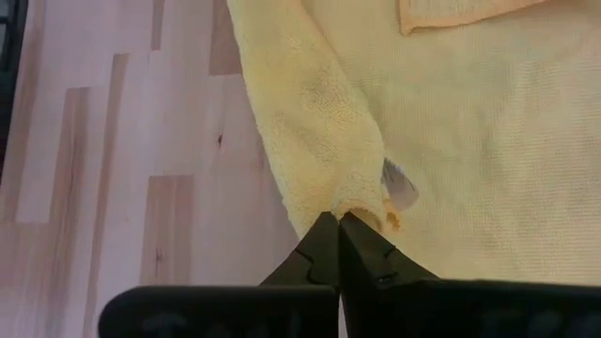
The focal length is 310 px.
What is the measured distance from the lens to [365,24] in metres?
0.206

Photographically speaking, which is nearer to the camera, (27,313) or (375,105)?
(375,105)

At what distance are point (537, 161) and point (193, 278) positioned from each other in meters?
0.224

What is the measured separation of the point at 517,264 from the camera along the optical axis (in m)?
0.167

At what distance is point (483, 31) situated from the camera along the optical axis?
0.189 m

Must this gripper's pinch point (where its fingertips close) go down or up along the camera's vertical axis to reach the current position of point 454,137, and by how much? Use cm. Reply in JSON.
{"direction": "up", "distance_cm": 3.9}

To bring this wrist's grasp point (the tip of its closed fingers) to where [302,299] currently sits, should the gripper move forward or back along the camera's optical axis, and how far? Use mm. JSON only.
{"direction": "back", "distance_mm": 74}

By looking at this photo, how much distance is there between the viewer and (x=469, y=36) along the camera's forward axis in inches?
7.50

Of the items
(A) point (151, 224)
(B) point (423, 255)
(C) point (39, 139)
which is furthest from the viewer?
(C) point (39, 139)

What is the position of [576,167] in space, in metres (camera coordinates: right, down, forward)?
(0.153, -0.002, 0.168)

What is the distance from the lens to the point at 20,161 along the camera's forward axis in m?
0.251

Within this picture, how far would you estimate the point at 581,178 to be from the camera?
167 millimetres

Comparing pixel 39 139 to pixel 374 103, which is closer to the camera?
pixel 374 103

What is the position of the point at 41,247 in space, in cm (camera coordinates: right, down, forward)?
(-20.2, 5.9, 23.5)

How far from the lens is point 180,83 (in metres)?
0.230

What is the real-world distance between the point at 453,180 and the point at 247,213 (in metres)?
0.130

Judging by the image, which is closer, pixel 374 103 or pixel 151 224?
pixel 374 103

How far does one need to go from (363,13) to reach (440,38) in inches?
2.10

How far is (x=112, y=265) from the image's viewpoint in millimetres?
220

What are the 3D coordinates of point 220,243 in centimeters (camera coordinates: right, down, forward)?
(-5.4, 4.8, 20.5)

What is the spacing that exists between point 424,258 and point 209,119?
0.169 metres

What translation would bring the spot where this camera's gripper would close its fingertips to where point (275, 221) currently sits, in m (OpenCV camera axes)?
(-0.027, 0.014, 0.090)

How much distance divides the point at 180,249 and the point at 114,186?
74 mm

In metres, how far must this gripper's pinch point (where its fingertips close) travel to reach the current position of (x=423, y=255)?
0.097

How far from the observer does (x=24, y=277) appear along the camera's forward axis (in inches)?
9.20

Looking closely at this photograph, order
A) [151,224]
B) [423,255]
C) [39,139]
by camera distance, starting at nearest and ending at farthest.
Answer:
1. [423,255]
2. [151,224]
3. [39,139]

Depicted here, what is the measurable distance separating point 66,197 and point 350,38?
0.246 meters
